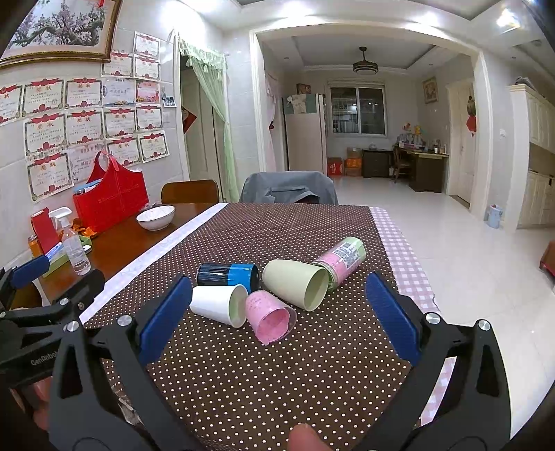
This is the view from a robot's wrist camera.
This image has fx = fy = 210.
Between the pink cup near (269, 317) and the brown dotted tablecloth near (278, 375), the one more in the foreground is the brown dotted tablecloth.
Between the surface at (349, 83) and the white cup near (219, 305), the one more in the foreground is the white cup near (219, 305).
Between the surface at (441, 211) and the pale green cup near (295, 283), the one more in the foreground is the pale green cup near (295, 283).
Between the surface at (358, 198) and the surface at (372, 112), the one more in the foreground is the surface at (358, 198).
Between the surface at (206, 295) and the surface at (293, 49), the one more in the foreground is the surface at (206, 295).
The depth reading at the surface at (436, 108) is 289 centimetres.
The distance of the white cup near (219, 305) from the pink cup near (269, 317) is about 8 centimetres.
